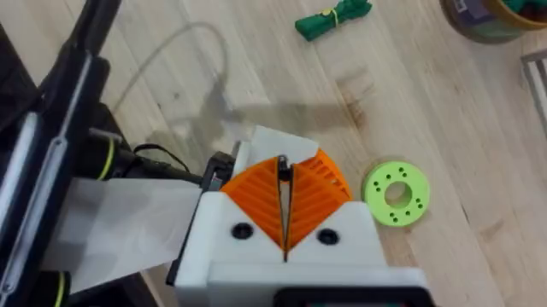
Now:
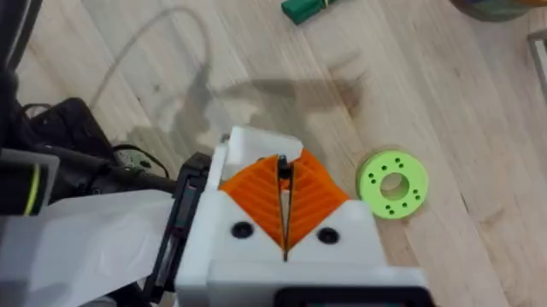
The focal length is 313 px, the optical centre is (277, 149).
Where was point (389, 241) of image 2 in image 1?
[392, 249]
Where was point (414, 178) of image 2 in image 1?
[417, 187]
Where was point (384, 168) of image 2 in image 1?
[388, 177]
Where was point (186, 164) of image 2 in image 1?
[213, 157]
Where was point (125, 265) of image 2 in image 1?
[158, 244]
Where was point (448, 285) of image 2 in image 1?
[450, 294]
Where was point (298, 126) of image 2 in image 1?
[308, 135]
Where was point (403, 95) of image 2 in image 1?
[407, 108]
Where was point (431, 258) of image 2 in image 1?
[433, 267]
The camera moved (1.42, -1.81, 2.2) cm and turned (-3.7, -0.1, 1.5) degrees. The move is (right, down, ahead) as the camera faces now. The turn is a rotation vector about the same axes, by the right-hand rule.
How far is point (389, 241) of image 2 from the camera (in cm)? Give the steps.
In image 1: (392, 249)
Lens distortion: small
With the camera's turn undone = (392, 249) rotated by (3.7, 0.1, -1.5) degrees = (393, 224)
Shift in y = 224 - 241 = -17 px
Pixels from centre = 224 - 149 = 75 px
Depth = (focal length * move down - pixels from centre * move ahead) / shift = (313 * (-1.81) - 75 * 2.2) / (-17) = (-566.53 - 165) / (-17) = -731.53 / (-17) = 43.0 cm
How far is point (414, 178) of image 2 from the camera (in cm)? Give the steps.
In image 1: (417, 187)
Lens distortion: small
With the camera's turn undone = (417, 187) rotated by (3.7, 0.1, -1.5) degrees = (418, 163)
Shift in y = 163 - 178 = -15 px
Pixels from centre = 163 - 149 = 14 px
Depth = (focal length * move down - pixels from centre * move ahead) / shift = (313 * (-1.81) - 14 * 2.2) / (-15) = (-566.53 - 30.8) / (-15) = -597.33 / (-15) = 39.8 cm
